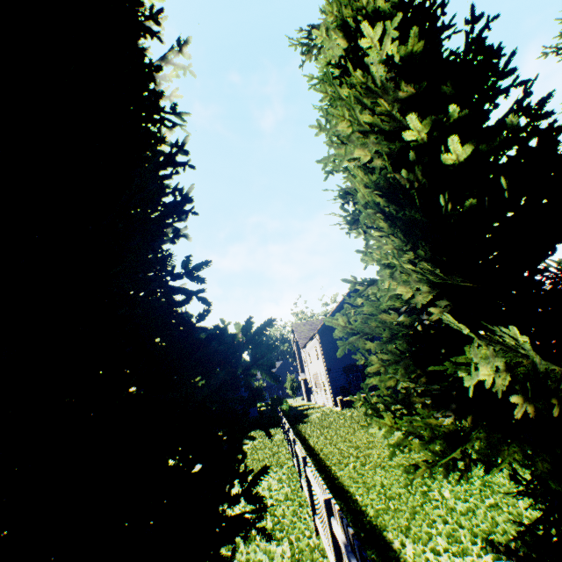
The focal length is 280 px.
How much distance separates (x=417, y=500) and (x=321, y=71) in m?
9.72

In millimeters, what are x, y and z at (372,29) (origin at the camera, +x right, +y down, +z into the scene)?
(1884, -5166, 5770)

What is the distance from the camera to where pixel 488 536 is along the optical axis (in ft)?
14.4

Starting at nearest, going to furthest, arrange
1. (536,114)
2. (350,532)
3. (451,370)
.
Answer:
(350,532)
(451,370)
(536,114)

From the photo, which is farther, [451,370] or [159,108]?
[159,108]

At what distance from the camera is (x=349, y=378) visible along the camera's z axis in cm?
2625

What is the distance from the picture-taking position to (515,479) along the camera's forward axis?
9.00ft

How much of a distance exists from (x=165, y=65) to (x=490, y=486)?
10727 mm

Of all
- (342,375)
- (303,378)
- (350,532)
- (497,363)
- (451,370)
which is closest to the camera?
(350,532)

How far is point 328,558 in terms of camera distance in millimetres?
4461

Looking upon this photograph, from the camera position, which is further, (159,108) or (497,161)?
(159,108)

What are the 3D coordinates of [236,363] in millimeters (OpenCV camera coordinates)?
(-426, 789, 2701)

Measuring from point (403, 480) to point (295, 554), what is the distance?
11.0ft

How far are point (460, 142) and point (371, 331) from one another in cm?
324

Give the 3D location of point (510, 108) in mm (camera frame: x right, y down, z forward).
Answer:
(4048, -3042, 4953)

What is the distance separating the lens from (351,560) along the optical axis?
8.28 ft

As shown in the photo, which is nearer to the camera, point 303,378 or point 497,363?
point 497,363

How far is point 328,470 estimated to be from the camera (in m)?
8.66

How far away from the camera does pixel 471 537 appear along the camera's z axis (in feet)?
14.1

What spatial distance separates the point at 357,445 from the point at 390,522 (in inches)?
245

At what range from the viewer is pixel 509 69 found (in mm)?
4148

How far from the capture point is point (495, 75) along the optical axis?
4332 mm

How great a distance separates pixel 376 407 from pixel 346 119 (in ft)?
16.6
